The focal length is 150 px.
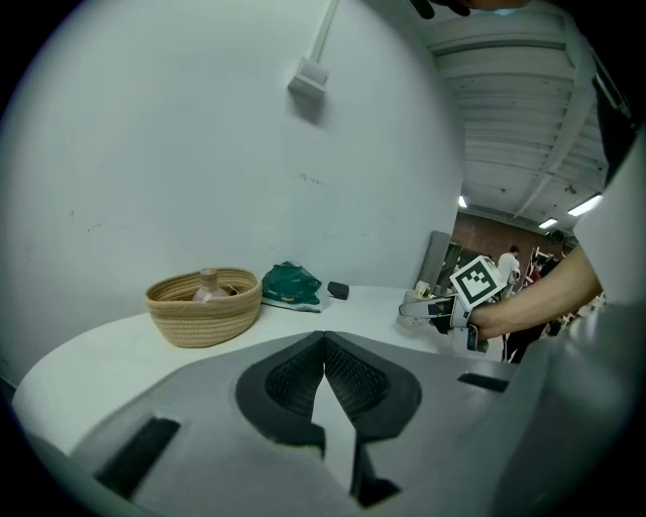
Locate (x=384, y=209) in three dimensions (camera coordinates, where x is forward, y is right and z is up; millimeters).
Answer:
(583, 247, 196)

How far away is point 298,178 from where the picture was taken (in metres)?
0.357

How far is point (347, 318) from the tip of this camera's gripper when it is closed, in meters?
0.271

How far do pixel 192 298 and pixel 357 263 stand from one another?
529mm

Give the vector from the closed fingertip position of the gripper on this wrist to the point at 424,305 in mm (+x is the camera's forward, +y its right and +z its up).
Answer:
(141, 183, -38)

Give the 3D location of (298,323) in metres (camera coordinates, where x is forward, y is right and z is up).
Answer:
(0.313, -0.055, -0.144)

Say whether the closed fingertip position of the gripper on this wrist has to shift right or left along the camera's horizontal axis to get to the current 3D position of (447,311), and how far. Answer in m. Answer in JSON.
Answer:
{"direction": "right", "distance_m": 0.212}

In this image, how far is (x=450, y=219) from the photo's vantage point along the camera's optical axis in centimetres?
125.9

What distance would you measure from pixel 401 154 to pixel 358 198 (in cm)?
33.4

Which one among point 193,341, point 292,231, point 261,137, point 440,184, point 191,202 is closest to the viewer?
point 193,341

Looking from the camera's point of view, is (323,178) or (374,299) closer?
(323,178)

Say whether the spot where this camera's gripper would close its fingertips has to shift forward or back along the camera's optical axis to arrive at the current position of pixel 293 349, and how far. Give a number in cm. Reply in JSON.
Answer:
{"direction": "back", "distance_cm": 3.1}

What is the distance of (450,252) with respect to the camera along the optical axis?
3.571 feet

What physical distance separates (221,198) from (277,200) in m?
0.126

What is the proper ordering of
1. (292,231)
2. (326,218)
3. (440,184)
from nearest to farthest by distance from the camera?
(292,231)
(326,218)
(440,184)

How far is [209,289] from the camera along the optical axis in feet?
0.755

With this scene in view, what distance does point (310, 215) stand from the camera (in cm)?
41.1

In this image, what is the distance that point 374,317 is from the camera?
377mm

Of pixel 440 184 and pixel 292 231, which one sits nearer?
pixel 292 231

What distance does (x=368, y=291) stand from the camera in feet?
1.706

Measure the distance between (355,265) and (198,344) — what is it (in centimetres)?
52.9

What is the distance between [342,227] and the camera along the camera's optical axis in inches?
19.28

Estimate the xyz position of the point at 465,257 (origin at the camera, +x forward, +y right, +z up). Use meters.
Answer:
(2.675, 3.181, -0.014)

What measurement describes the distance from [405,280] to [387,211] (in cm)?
55.3

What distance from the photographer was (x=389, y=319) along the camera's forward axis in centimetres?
37.3

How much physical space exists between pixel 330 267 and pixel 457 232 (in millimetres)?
5849
